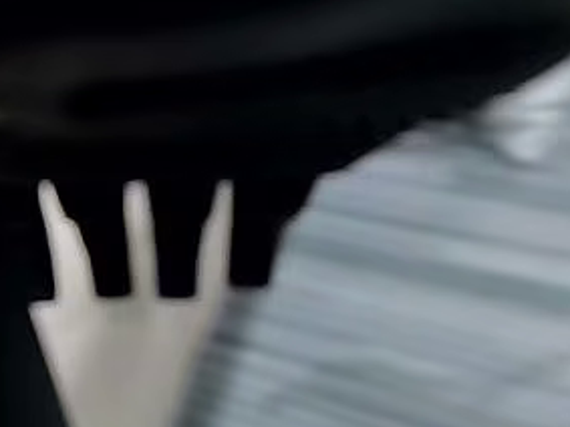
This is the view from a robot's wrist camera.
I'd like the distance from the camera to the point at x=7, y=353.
I'd say 6.0cm.
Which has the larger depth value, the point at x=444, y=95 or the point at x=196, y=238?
Looks like the point at x=196, y=238.
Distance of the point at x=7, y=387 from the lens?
The point at x=7, y=387 sits about 6.0cm away.
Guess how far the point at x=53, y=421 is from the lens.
I'd estimate 6.8cm.
